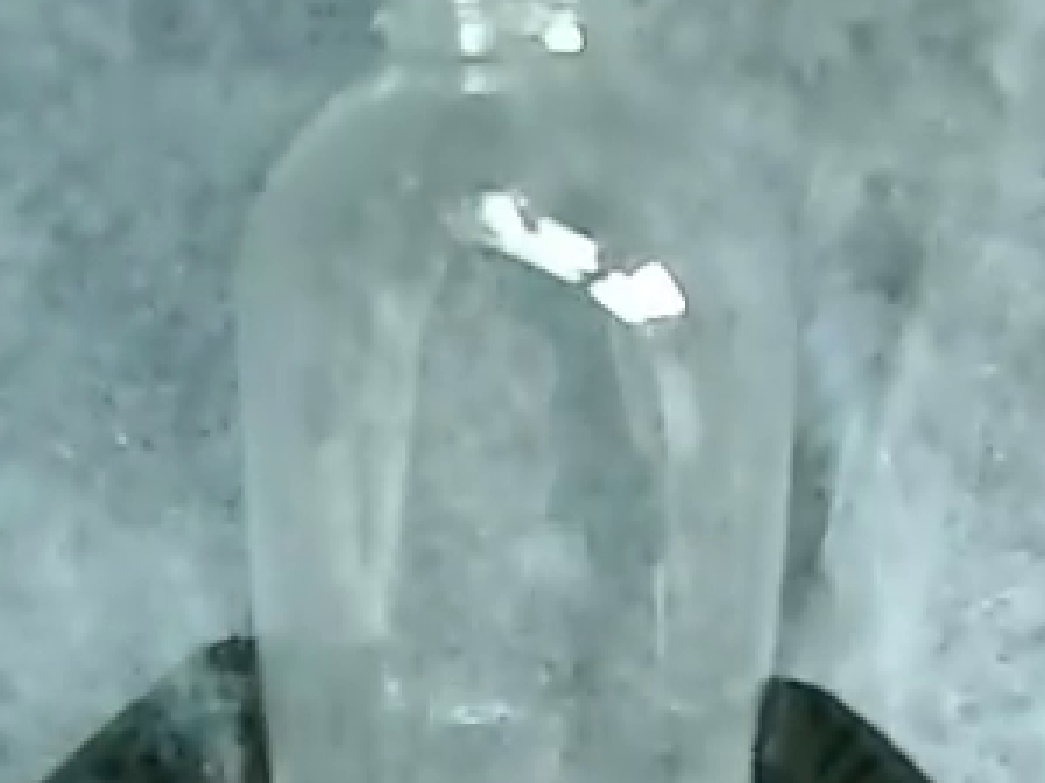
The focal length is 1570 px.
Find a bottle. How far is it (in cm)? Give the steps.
Pixel: (515, 309)
Edges: (249, 545), (781, 545)
Apparent size = 781 - 249 = 532 px
Physical size ≈ 4.5 cm
Distance = focal length × physical size / apparent size = 1570 × 4.5 / 532 = 13.3 cm
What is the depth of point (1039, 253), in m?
0.130
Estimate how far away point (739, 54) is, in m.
0.126
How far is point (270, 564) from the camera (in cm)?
13.3
